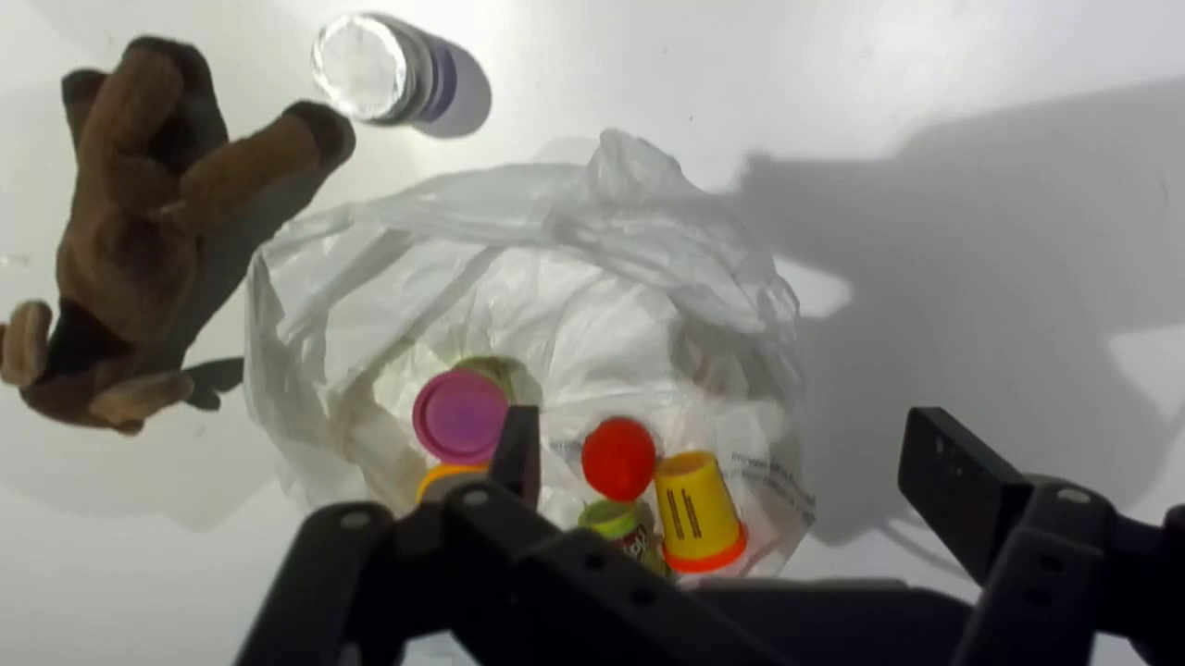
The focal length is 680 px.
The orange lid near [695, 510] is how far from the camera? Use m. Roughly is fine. 0.39 m, roughly.
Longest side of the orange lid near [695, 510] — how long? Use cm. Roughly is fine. 7 cm or so.
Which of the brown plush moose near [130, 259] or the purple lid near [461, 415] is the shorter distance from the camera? The brown plush moose is closer to the camera.
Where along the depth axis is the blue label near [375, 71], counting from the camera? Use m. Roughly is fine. Roughly 0.27 m.
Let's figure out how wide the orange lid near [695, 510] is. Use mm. About 43 mm.
